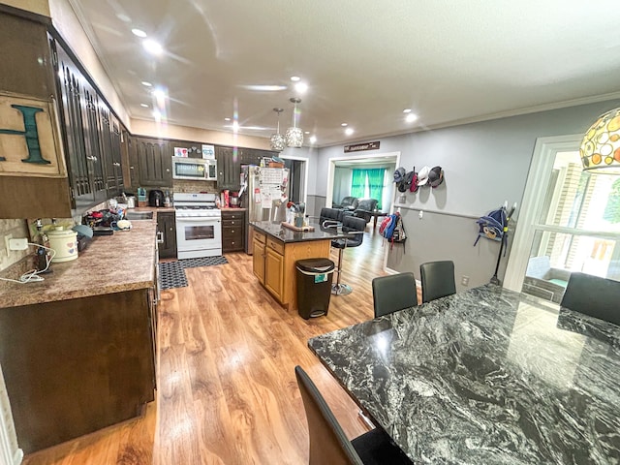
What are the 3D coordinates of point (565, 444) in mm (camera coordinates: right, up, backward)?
(756, -627, -730)

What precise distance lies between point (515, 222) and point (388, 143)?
241 cm

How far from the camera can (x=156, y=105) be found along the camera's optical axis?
135 inches

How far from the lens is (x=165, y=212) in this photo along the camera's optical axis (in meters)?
4.29

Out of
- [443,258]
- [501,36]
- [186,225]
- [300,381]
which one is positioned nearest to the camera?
[300,381]

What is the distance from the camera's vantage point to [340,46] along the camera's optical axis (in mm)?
1775

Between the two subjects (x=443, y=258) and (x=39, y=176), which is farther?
(x=443, y=258)

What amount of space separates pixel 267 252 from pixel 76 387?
6.71ft

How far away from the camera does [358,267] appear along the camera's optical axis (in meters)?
4.75

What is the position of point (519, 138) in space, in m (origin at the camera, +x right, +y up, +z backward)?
(2.47, 1.11, -2.90)

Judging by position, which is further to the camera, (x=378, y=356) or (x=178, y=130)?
(x=178, y=130)

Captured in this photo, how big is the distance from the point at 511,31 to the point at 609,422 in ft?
6.48

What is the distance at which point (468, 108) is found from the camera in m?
2.91

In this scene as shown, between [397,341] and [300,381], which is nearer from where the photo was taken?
[300,381]

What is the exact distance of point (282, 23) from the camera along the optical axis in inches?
61.4

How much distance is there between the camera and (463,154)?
3.43m

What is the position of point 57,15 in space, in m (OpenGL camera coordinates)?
(-1.24, 1.06, -1.21)

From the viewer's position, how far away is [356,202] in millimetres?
9516

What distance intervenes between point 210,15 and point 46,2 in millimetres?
769

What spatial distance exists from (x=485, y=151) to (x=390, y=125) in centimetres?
139

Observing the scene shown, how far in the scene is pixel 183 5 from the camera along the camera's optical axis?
4.73 feet

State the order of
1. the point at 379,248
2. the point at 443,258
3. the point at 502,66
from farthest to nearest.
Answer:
the point at 379,248, the point at 443,258, the point at 502,66

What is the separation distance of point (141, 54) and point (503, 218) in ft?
13.3
